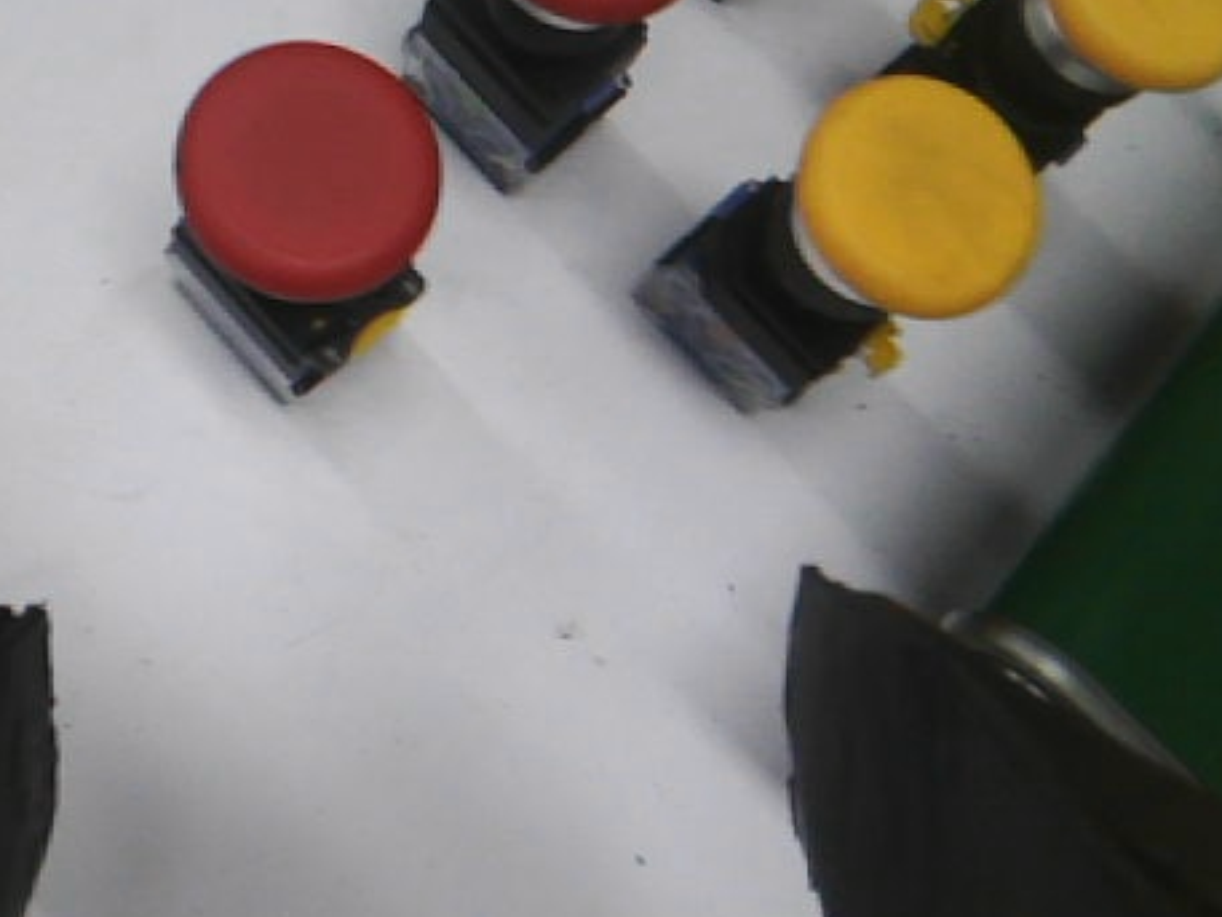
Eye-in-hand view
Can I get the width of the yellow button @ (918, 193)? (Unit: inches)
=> Close to 1.5 in.
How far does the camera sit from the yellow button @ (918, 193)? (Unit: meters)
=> Estimated at 0.200 m.
